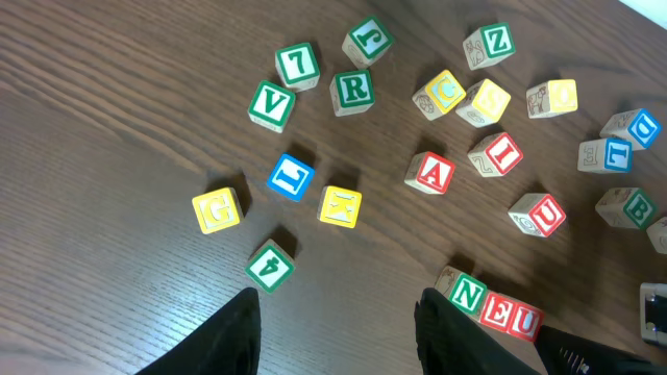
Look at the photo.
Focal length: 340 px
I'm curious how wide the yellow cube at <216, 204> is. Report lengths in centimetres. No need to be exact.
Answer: 3 centimetres
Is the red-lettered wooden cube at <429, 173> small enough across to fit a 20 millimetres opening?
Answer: no
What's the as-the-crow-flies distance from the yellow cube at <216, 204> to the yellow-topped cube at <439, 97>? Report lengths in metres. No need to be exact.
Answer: 0.21 metres
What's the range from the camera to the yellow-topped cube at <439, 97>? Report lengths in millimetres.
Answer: 295 millimetres
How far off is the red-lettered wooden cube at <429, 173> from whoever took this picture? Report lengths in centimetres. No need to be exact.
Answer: 29 centimetres
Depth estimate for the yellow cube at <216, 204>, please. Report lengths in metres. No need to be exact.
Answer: 0.26 metres
